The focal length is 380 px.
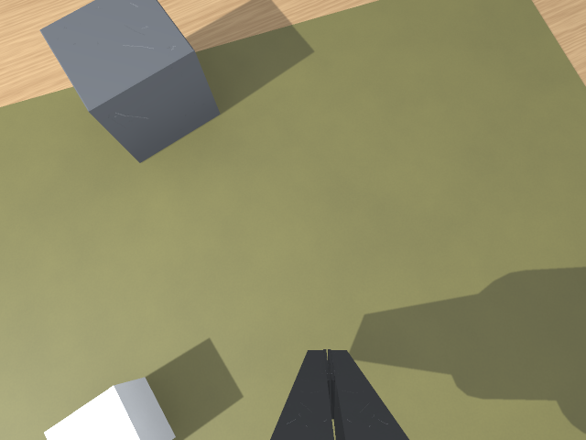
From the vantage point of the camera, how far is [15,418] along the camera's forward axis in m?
0.172

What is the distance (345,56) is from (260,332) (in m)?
0.158

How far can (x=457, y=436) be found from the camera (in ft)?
0.533

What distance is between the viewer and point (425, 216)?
19.0cm

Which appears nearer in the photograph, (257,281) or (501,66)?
(257,281)

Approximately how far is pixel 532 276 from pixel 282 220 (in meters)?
0.122

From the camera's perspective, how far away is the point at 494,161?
7.76 inches

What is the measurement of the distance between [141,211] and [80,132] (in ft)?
0.201

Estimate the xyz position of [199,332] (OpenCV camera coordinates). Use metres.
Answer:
(-0.044, 0.053, 0.179)

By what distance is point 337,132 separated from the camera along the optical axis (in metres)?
0.206

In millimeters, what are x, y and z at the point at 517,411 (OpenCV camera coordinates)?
(97, 82, 164)

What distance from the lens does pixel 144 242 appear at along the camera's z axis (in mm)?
193

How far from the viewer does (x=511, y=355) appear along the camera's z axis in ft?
0.560

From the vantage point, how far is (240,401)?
0.170 m

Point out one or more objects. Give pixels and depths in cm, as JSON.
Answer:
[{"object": "block", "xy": [116, 416], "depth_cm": 14.3}]

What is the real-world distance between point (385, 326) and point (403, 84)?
131 millimetres

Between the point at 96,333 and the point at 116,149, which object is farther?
the point at 116,149
